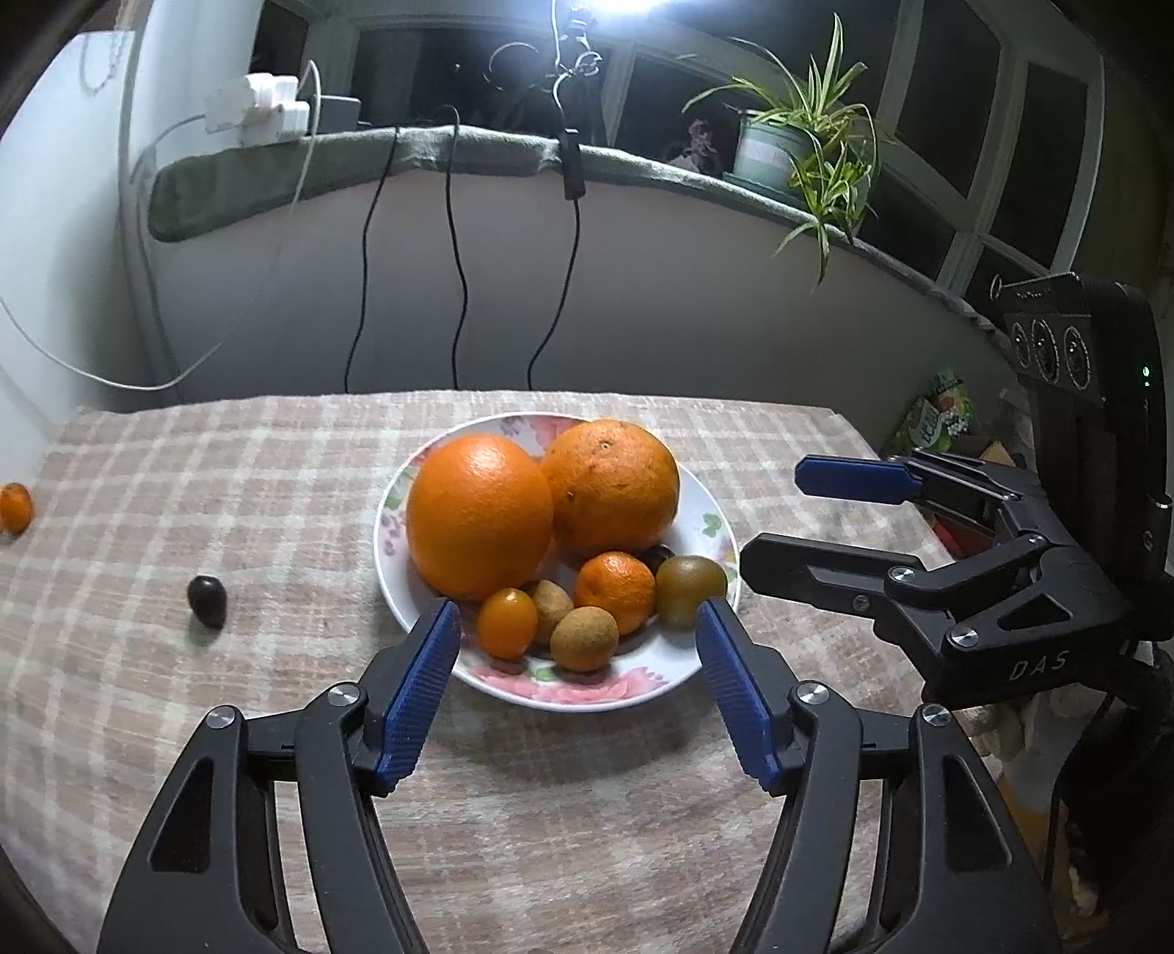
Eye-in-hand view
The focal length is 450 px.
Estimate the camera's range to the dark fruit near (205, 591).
around 15.5 centimeters
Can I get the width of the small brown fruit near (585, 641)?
around 2.7 centimeters
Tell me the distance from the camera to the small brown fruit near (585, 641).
around 16.8 centimeters
